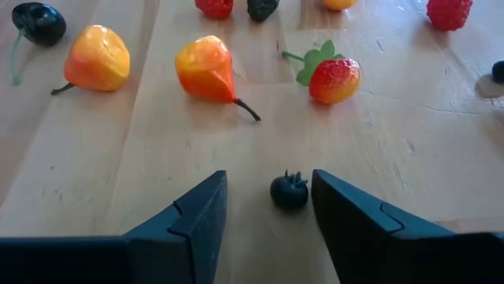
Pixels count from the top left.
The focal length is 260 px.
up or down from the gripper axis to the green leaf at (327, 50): up
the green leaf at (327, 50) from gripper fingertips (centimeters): 7.5
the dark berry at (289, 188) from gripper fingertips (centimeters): 0.8
